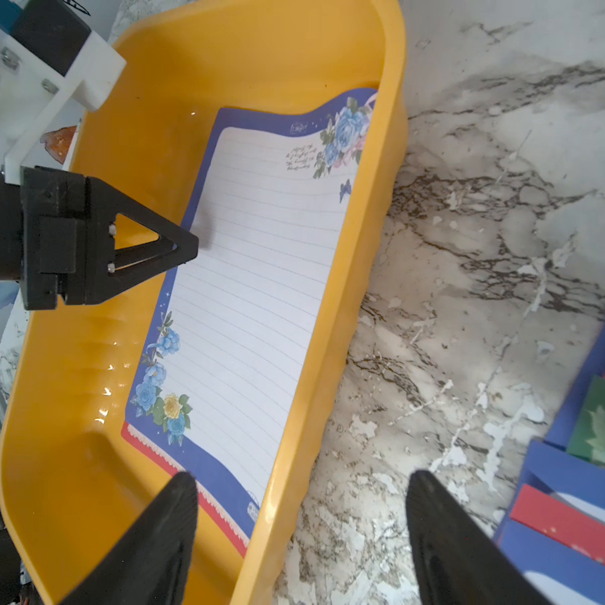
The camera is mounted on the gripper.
how much to nudge the hand left or right for the shallow yellow-orange plastic tray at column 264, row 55
Answer in a sentence. -> That's 0.7 inches to the left.
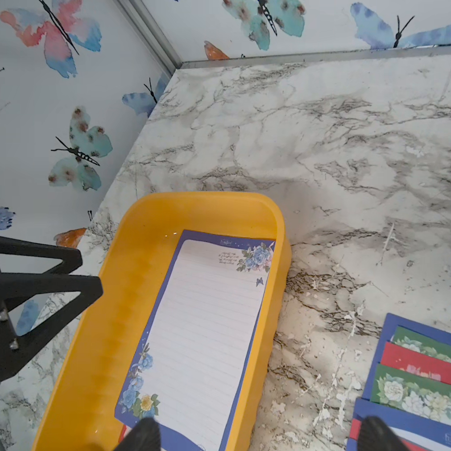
how much to nudge the hand left or right for the shallow yellow-orange plastic tray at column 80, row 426
Answer in a sentence. -> That's 8.4 inches to the left.
